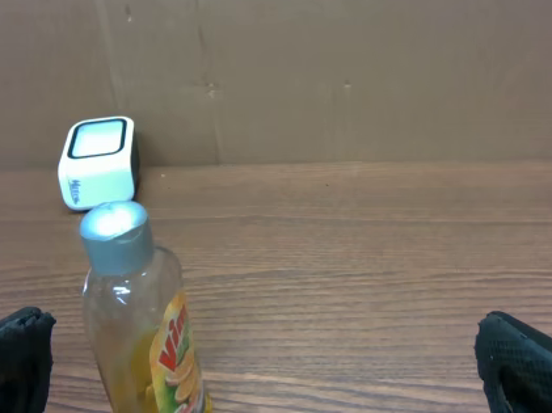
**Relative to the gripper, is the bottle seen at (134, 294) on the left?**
yep

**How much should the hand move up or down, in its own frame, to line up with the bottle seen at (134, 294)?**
You'd move 2.5 in down.

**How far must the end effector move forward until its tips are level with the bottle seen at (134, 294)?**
3.4 in along the approach axis.

